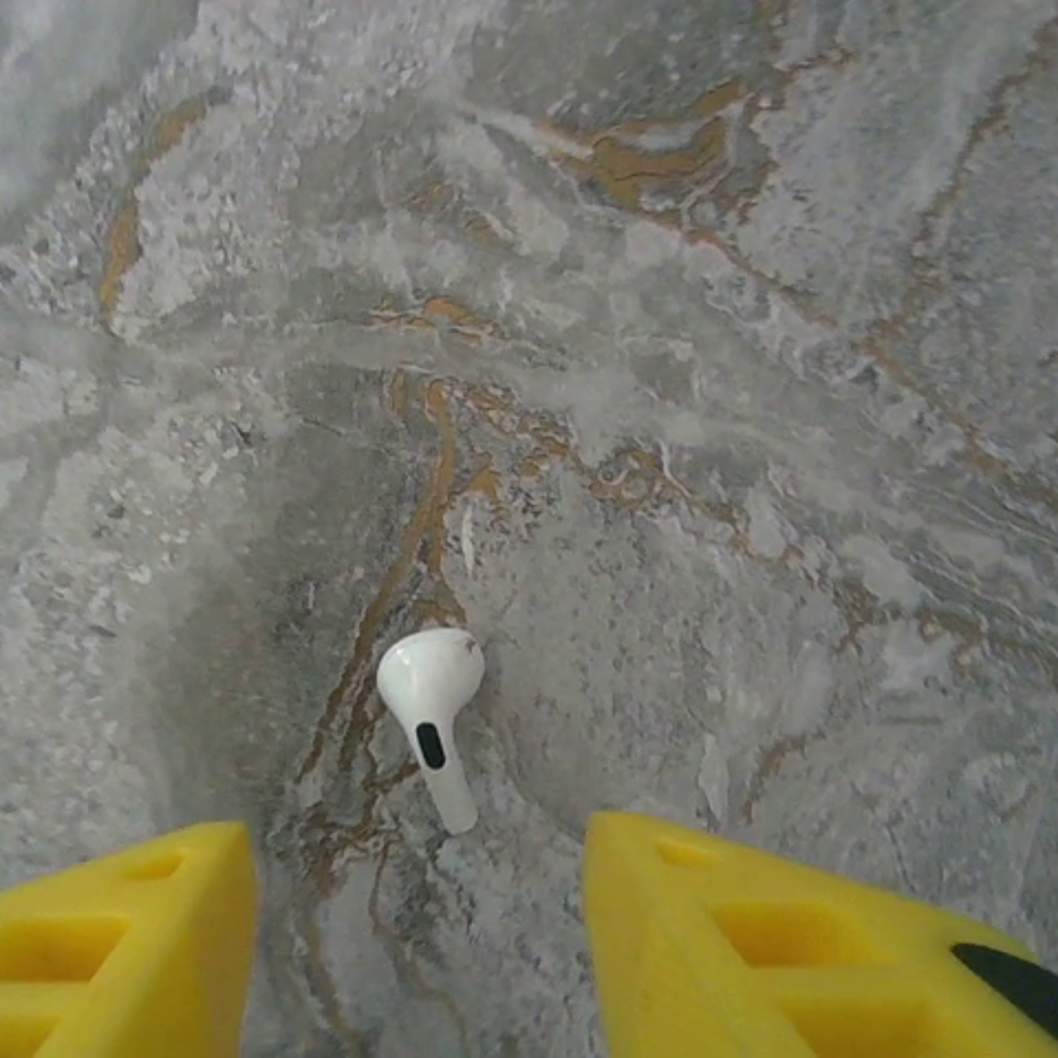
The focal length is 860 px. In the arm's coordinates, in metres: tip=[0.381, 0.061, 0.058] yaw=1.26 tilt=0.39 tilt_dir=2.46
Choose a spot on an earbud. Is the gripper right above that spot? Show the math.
Earbud: at (430, 671)
Spot straight below the gripper: (377, 731)
Error right in the picture ≈ 0.007 m
Error up in the picture ≈ 0.012 m
Picture right, in the arm's axes = (cos(yaw), sin(yaw)) = (cos(1.26), sin(1.26)) = (0.306, 0.952)
Picture up, in the arm's axes = (-sin(yaw), cos(yaw)) = (-0.952, 0.306)
Move = error right × picture right + error up × picture up = 0.007 × (0.306, 0.952) + 0.012 × (-0.952, 0.306) = (-0.009, 0.010) m
Goal = tip + move = (0.381, 0.061) + (-0.009, 0.010) = (0.372, 0.071) m
Distance to move = √((-0.009)² + 0.010²) = 0.013 m
Lined up (within 0.02 m)? 0.013 < 0.02, so yes
